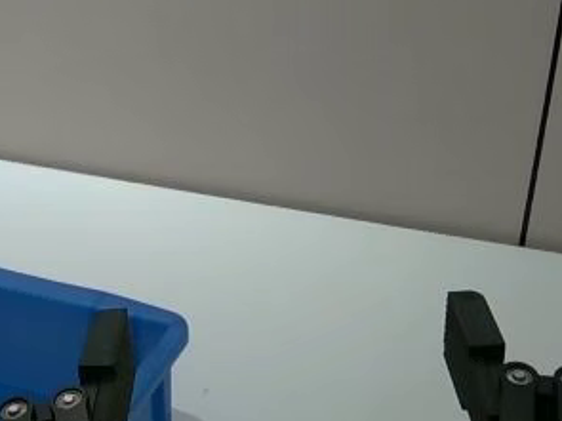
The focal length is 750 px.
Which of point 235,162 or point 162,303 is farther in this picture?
point 235,162

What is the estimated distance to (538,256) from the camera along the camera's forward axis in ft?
1.85

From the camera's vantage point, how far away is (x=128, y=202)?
2.032ft

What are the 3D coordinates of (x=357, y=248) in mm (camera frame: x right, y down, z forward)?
(57, 27, 570)

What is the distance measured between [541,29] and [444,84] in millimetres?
77

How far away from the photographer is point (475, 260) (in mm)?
561

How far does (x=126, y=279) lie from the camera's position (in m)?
0.53

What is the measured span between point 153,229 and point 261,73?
148mm

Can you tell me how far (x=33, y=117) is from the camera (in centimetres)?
66.0

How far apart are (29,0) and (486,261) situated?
419 mm

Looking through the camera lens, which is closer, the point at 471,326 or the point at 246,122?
the point at 471,326

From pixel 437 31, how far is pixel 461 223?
6.10 inches

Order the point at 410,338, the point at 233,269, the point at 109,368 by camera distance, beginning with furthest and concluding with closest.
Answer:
the point at 233,269
the point at 410,338
the point at 109,368

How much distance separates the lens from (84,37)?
60.6 cm

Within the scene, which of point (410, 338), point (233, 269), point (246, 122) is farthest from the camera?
point (246, 122)

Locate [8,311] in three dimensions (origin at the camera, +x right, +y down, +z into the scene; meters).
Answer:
(-0.144, 0.053, 0.400)

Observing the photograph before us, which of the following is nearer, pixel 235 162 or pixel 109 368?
pixel 109 368

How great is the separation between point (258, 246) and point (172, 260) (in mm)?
65

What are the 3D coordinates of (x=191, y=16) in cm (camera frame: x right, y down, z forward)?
(-7.0, -15.2, 57.3)

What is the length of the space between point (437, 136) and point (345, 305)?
0.489ft

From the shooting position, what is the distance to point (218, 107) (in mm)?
604

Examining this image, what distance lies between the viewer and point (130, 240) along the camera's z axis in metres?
0.57

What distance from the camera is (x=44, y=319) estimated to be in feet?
1.30
